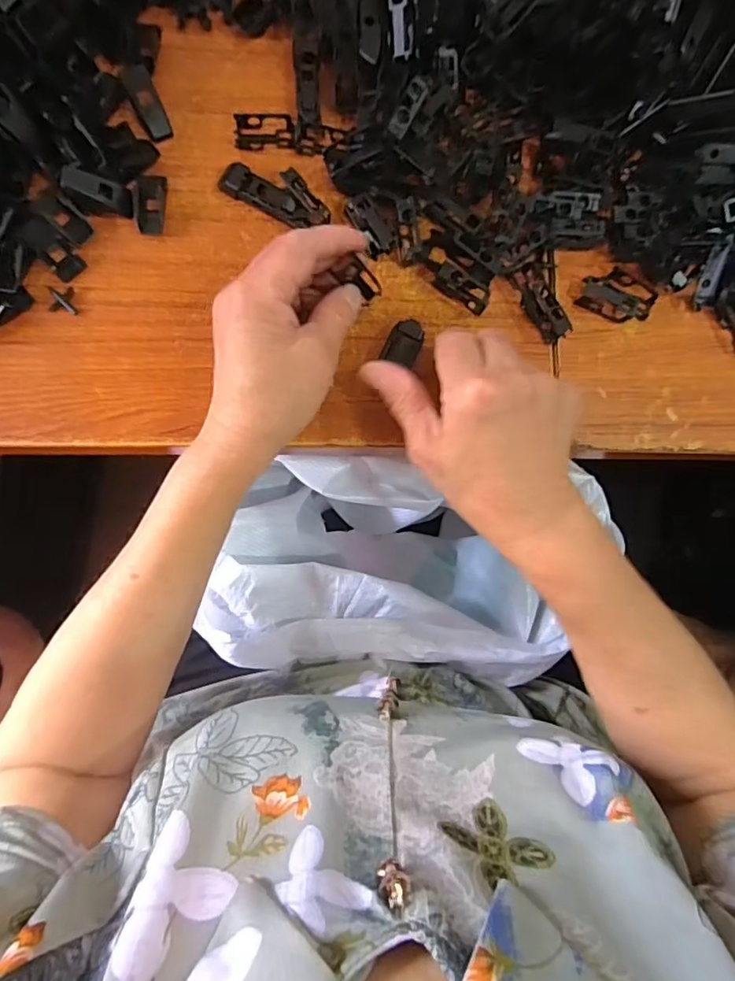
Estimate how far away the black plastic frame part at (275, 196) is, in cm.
35.8
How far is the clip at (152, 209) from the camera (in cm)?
35.3
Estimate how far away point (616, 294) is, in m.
0.373
